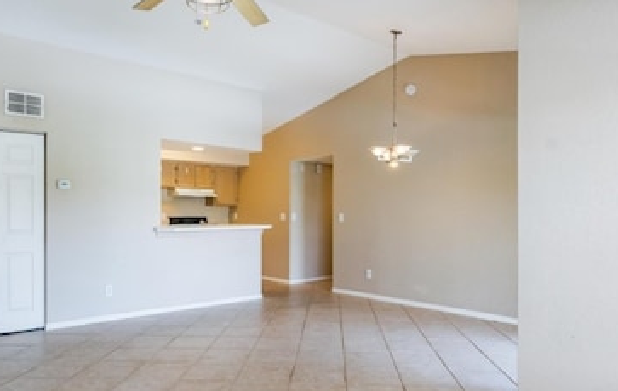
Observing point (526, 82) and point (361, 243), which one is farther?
point (361, 243)

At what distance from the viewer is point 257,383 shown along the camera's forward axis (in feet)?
12.2

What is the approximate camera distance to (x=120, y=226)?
559 cm

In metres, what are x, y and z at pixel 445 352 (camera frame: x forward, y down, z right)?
(4.57, 1.39, 1.21)

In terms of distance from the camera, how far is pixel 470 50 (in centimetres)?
581

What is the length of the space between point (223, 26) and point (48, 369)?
3523 mm

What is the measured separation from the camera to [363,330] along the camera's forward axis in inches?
210

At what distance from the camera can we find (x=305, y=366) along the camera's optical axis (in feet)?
13.5

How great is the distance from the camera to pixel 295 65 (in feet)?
21.0

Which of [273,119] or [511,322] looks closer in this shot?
[511,322]

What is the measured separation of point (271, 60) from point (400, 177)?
231 cm

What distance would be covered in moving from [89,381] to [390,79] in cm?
519

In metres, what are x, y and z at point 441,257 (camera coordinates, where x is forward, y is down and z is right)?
(6.42, 0.77, 1.67)

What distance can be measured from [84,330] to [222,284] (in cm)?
187

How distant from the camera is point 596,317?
2885 mm

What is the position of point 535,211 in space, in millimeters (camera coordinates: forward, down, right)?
(3108, 94, 1376)

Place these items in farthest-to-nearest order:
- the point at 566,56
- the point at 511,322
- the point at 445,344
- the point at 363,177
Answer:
the point at 363,177, the point at 511,322, the point at 445,344, the point at 566,56

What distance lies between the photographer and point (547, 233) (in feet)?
10.1

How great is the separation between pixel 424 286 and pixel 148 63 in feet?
14.3

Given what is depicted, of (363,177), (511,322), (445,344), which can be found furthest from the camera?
(363,177)

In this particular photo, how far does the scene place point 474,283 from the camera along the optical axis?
6.13 metres

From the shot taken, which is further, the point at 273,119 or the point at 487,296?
the point at 273,119

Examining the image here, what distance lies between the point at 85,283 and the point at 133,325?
0.68m
